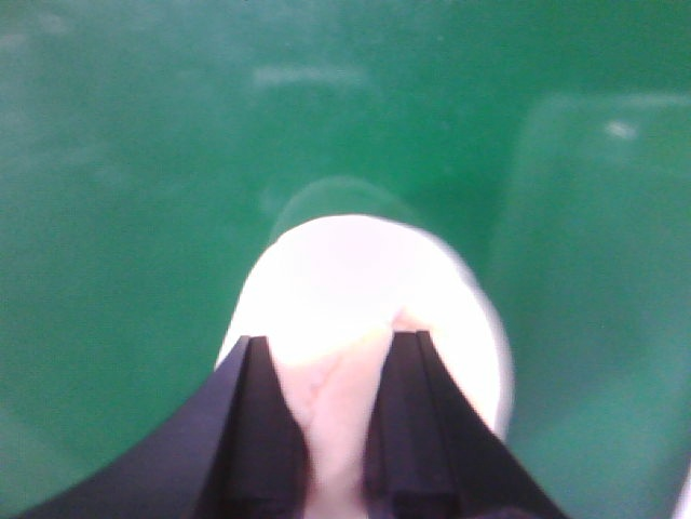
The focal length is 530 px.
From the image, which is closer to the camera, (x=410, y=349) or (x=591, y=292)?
(x=410, y=349)

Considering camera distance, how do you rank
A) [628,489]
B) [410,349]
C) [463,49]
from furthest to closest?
[628,489]
[463,49]
[410,349]

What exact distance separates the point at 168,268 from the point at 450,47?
11.8cm

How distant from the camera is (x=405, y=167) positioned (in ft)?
0.568

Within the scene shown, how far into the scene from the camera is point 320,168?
0.173 m

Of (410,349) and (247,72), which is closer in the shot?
(410,349)

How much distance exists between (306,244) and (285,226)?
37mm

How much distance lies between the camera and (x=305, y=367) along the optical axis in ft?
0.327

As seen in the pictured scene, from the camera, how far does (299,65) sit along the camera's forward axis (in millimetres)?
174

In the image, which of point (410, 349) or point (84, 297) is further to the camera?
point (84, 297)

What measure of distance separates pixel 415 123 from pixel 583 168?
5.8 centimetres

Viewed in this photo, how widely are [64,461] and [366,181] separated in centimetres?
15.6

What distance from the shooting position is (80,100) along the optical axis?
0.175m

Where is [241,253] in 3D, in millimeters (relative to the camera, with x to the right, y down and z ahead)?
(-31, 6, 179)

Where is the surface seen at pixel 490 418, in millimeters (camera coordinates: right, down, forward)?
(52, 60, 178)

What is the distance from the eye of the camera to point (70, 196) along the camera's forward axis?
18.1 cm

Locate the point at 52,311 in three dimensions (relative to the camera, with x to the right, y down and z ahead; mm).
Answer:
(-99, 27, 191)

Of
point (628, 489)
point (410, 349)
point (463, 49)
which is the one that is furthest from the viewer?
point (628, 489)

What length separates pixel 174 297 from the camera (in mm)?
189

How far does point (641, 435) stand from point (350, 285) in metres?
0.150

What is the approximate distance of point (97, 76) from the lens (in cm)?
17.4

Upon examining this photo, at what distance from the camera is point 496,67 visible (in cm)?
16.6

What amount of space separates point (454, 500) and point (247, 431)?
3.4 centimetres
